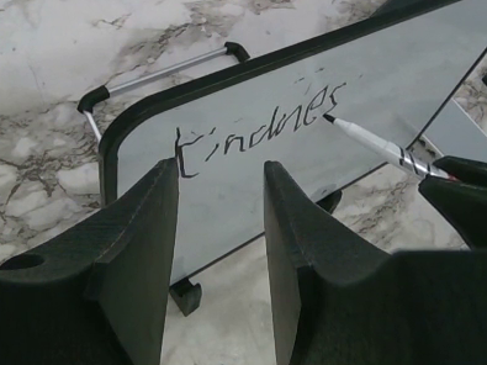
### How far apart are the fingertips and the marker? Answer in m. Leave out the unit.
0.132

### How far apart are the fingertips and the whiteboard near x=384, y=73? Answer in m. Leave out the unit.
0.145

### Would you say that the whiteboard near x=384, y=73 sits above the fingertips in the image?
yes

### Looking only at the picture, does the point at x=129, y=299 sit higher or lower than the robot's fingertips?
lower

